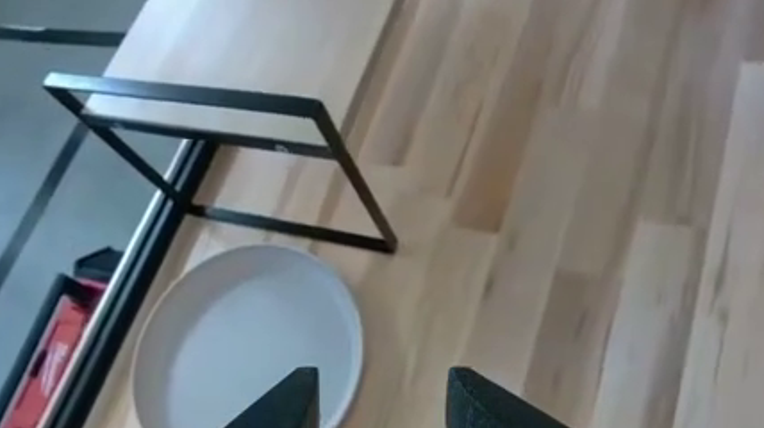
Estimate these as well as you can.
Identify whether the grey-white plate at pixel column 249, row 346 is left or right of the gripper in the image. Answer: left
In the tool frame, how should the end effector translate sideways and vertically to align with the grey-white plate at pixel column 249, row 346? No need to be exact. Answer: 8 cm left / 14 cm down
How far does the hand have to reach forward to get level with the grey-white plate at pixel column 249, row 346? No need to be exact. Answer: 31 cm
